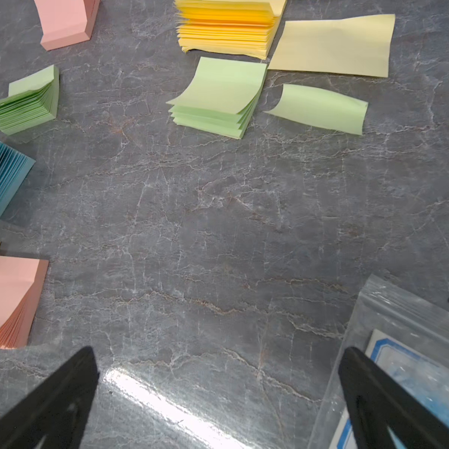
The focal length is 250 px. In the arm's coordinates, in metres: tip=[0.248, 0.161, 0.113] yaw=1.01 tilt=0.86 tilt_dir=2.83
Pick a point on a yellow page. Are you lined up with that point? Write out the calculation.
Yellow page: pixel (332, 45)
Where the gripper would land if lowered straight down: (256, 342)
Offset right in the picture ≈ 0.088 m
Offset up in the picture ≈ 0.251 m
Picture right, in the arm's axes = (cos(yaw), sin(yaw)) = (cos(1.01), sin(1.01)) = (0.532, 0.847)
Picture up, in the arm's axes = (-sin(yaw), cos(yaw)) = (-0.847, 0.532)
Move = offset right × picture right + offset up × picture up = 0.088 × (0.532, 0.847) + 0.251 × (-0.847, 0.532) = (-0.166, 0.208) m
New position = tip + move = (0.248, 0.161) + (-0.166, 0.208) = (0.082, 0.369) m
Distance to move = √((-0.166)² + 0.208²) = 0.266 m
Lined up (within 0.02 m)? 0.266 ≥ 0.02, so no
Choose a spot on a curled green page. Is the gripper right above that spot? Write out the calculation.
Curled green page: pixel (317, 109)
Where the gripper would land if lowered straight down: (256, 342)
Offset right in the picture ≈ 0.066 m
Offset up in the picture ≈ 0.183 m
Picture right, in the arm's axes = (cos(yaw), sin(yaw)) = (cos(1.01), sin(1.01)) = (0.532, 0.847)
Picture up, in the arm's axes = (-sin(yaw), cos(yaw)) = (-0.847, 0.532)
Move = offset right × picture right + offset up × picture up = 0.066 × (0.532, 0.847) + 0.183 × (-0.847, 0.532) = (-0.120, 0.153) m
New position = tip + move = (0.248, 0.161) + (-0.120, 0.153) = (0.128, 0.314) m
Distance to move = √((-0.120)² + 0.153²) = 0.194 m
Lined up (within 0.02 m)? 0.194 ≥ 0.02, so no
